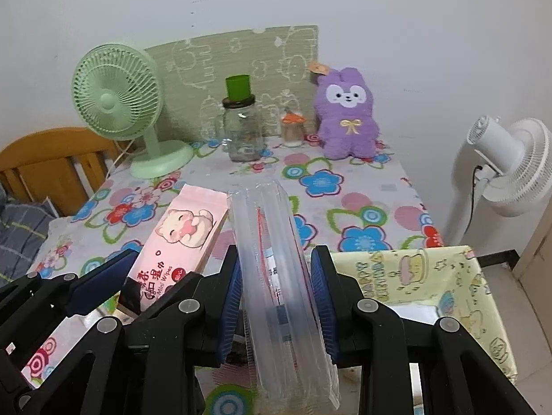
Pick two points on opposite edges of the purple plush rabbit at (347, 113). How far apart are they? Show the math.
Actual size ≈ 11.9 cm
Opposite edges: (319, 117), (372, 111)
Size in the image = sqrt((372 - 319)^2 + (117 - 111)^2) = 53 px
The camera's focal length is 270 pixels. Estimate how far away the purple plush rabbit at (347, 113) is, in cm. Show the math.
Distance = focal length * actual size / size in the image = 270 * 11.9 / 53 = 60.6 cm
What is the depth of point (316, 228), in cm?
41.9
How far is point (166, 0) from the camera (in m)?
0.54
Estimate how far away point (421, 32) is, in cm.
54.8
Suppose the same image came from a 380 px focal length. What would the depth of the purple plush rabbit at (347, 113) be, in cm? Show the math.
Distance = focal length * actual size / size in the image = 380 * 11.9 / 53 = 85.3 cm
